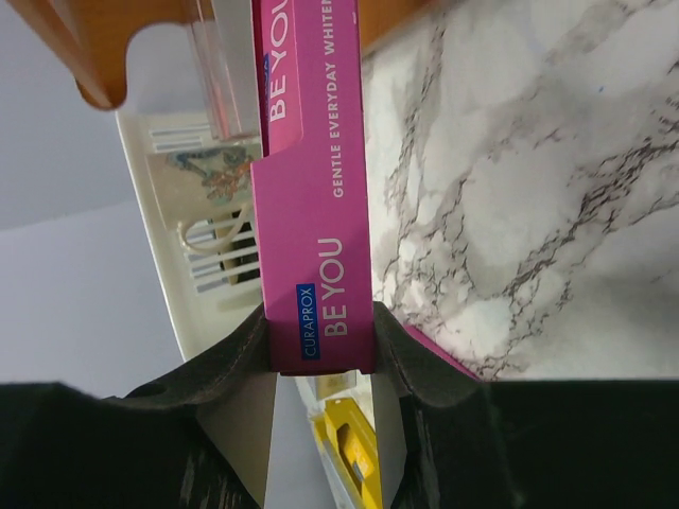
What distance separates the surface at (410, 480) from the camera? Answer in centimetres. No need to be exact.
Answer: 7
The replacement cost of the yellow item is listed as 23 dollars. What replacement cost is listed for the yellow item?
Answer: The listed replacement cost of the yellow item is 23 dollars.
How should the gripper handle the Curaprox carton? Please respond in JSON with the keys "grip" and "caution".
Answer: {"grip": "Hold it by two opposite sides with light, even pressure.", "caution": "Avoid squeezing hard, as the carton could be crushed."}
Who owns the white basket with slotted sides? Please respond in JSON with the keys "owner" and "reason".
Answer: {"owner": null, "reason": "The photo does not show who owns the basket."}
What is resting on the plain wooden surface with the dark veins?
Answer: The veined surface is marble-patterned, not plain wood.
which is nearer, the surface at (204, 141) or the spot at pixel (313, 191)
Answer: spot at pixel (313, 191)
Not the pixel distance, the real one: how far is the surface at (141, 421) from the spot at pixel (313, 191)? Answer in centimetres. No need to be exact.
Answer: 8
